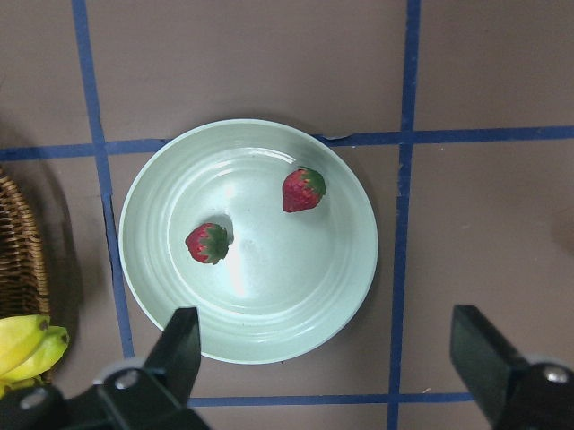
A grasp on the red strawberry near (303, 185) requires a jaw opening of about 1.2 inches.
